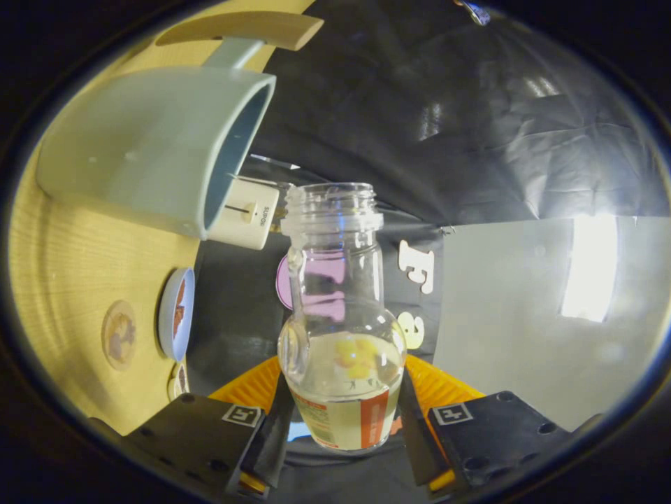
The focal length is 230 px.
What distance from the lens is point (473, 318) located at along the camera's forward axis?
1.426 metres

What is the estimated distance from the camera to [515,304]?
1.179 meters

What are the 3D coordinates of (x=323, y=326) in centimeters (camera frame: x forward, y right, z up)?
(9.2, -0.5, -3.6)

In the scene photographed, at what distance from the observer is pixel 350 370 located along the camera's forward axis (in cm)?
8.4

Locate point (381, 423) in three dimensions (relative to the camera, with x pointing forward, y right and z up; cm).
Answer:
(9.1, 2.4, -11.0)

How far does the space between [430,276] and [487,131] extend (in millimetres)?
1117

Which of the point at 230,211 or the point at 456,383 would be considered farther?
the point at 230,211

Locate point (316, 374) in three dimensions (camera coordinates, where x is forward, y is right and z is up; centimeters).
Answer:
(8.6, -0.9, -6.1)

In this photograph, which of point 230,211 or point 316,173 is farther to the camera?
point 316,173

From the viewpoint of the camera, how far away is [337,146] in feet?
2.646

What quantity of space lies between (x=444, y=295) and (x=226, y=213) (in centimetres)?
172.1

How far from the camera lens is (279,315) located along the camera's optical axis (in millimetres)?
815

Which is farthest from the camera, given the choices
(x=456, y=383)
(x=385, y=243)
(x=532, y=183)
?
(x=385, y=243)

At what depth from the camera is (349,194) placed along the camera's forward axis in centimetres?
8.6

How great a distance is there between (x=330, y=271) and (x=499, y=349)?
1.776 meters

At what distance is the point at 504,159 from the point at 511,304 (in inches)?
45.13

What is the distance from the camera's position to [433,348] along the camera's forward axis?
1300mm

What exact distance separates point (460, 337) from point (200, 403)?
1.865 meters

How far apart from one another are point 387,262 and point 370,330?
1.142 metres

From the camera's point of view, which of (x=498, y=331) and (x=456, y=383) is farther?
(x=498, y=331)

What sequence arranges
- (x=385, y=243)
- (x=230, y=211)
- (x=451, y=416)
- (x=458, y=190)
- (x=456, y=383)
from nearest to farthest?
(x=451, y=416)
(x=456, y=383)
(x=230, y=211)
(x=458, y=190)
(x=385, y=243)

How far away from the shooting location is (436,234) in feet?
5.151

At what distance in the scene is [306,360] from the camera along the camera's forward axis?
0.090 meters
